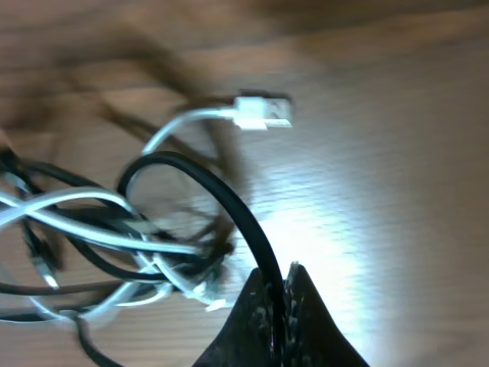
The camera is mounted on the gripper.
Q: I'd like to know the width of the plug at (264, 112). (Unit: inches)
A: About 0.6 inches
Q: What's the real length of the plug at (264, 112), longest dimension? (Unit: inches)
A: About 1.1 inches
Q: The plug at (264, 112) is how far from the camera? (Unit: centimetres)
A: About 16.8 centimetres
